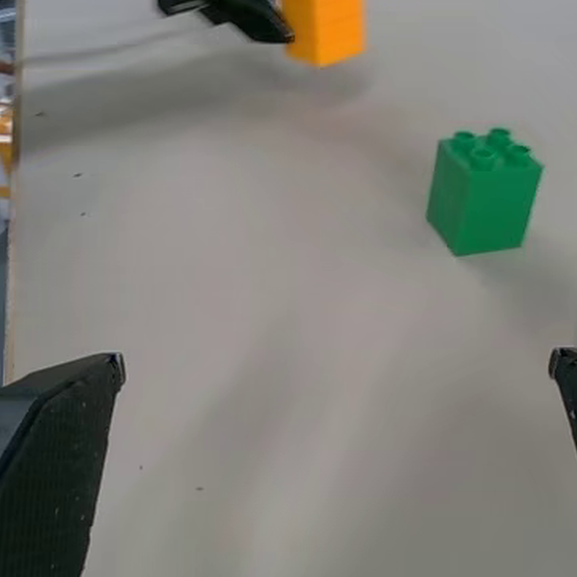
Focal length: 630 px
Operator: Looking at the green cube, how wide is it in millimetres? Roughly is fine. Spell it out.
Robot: Forty millimetres
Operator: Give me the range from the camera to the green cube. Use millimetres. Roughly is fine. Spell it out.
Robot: Two hundred thirty-six millimetres
